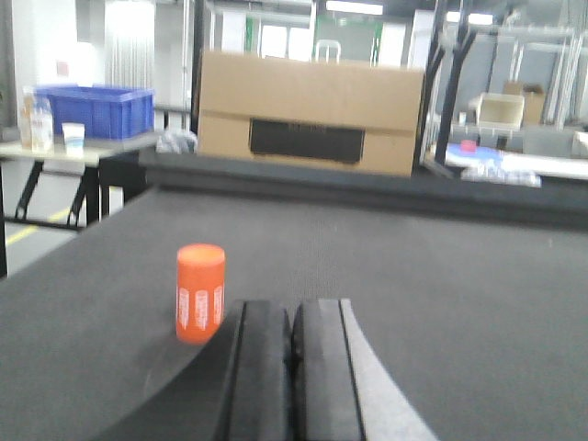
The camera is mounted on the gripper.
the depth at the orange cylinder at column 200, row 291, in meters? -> 0.41 meters.
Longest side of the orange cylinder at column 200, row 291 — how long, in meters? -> 0.09 meters.
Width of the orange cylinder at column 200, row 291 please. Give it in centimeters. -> 4 centimeters.
